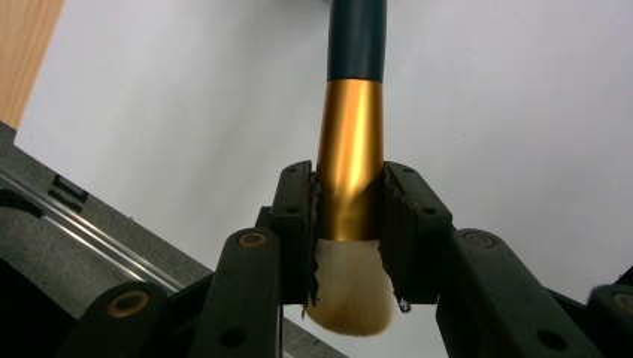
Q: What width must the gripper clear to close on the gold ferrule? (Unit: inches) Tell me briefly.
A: 0.8 inches, roughly.
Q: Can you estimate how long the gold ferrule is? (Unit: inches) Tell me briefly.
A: Looks like 1.9 inches.
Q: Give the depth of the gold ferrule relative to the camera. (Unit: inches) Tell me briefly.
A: Around 3.8 inches.
